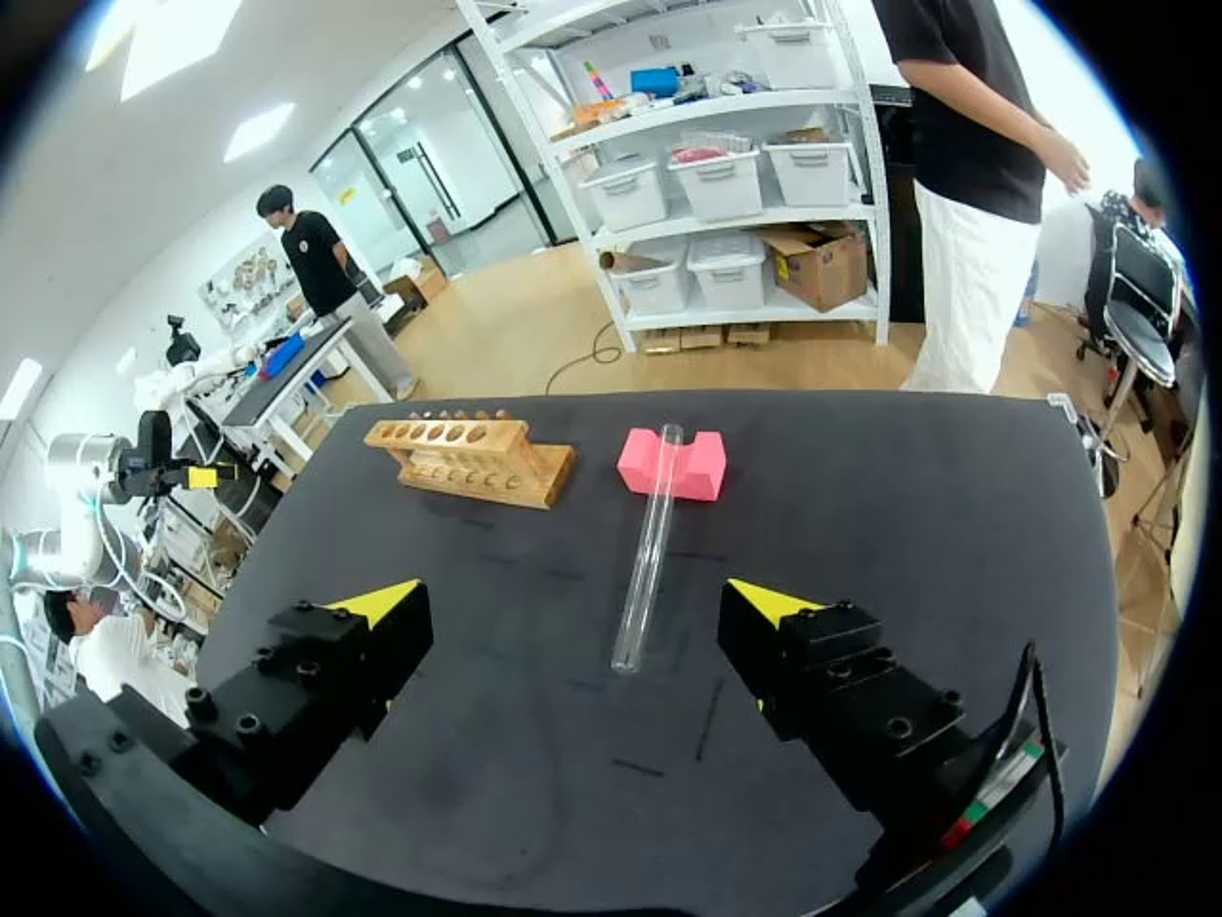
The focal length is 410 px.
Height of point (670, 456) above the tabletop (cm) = 2.9
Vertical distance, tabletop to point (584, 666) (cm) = 0.0
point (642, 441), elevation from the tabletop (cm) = 3.7
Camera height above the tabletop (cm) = 28.0
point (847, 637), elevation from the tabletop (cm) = 19.5
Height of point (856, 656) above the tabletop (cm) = 19.3
